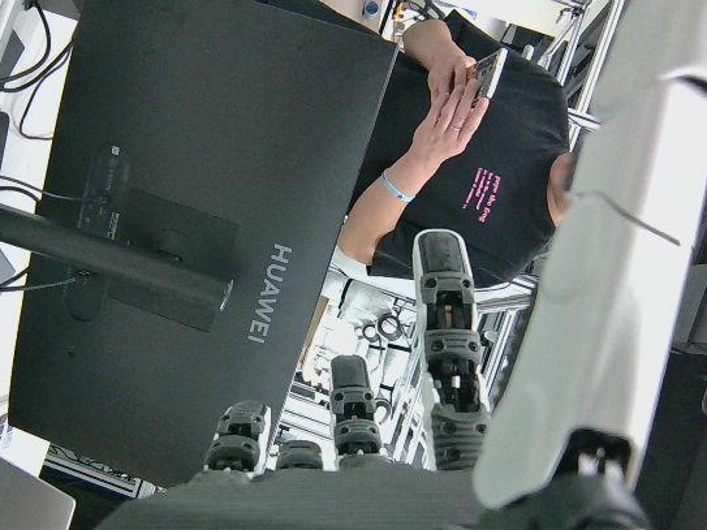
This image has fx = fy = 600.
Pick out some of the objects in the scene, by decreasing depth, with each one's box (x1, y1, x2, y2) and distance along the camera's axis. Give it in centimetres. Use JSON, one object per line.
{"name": "black cable bundle", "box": [18, 40, 73, 141], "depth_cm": 74.7}
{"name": "black monitor", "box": [9, 0, 395, 486], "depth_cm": 59.9}

